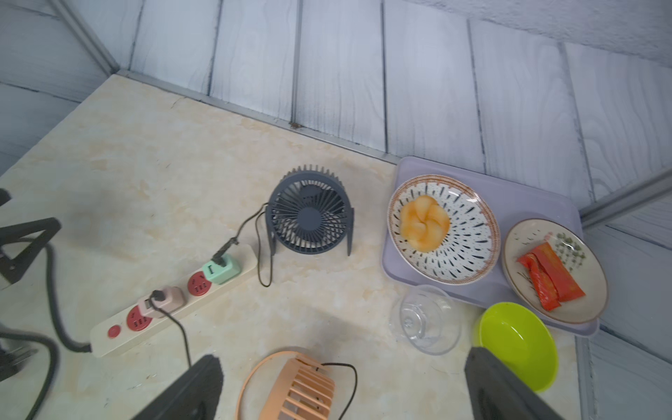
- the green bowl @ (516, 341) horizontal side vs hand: right
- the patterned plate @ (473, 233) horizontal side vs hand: right
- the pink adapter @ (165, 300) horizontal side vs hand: left
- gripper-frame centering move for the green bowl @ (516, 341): 29.6 cm to the right, 24.0 cm down
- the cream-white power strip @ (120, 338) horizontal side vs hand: left
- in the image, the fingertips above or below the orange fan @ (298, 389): above
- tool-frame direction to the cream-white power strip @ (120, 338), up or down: down
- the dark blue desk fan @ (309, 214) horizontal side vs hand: left
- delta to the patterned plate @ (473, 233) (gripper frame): 26.3 cm to the right, 12.5 cm down, 33.1 cm forward
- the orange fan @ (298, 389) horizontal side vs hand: left
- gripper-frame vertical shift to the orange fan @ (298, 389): 16.7 cm down
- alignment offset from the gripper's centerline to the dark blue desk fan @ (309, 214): 3.9 cm to the left, 6.1 cm down
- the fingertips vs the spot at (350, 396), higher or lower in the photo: higher
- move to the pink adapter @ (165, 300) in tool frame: 23.3 cm to the left, 14.4 cm down, 18.1 cm forward
